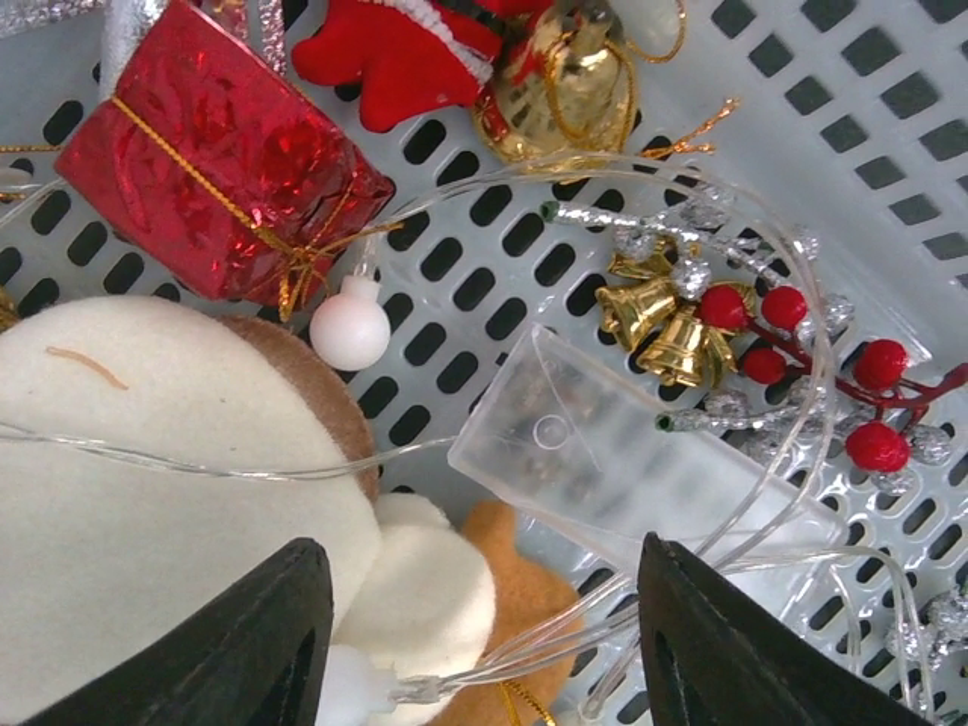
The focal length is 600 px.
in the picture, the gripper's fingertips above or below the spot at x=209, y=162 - Below
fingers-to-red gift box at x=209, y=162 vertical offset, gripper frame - Up 6.1 centimeters
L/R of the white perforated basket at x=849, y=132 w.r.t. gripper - Right
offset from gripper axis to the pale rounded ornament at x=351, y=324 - Left 2.7 centimeters, up 2.9 centimeters
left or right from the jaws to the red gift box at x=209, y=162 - Left
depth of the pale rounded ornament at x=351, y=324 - 11.5 centimeters
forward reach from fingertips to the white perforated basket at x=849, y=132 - 4.8 centimeters
